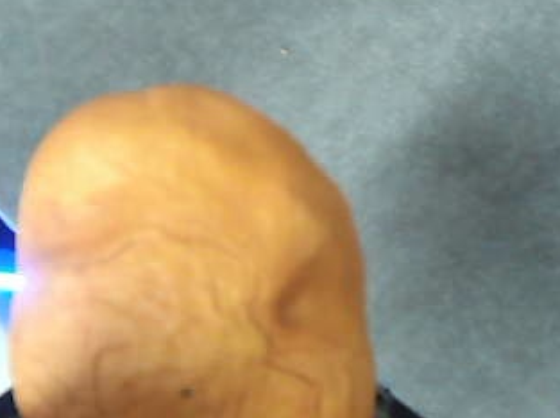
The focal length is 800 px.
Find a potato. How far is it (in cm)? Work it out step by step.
Position in the image: (190, 372)
Endpoints: (13, 381), (374, 381)
Size in pixels = 374 - 13 = 361 px
True size: about 4.9 cm
Depth = focal length * true size / size in pixels = 800 * 4.9 / 361 = 10.9 cm
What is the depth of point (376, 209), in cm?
25.9
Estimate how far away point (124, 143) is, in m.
0.105
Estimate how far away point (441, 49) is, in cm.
25.4
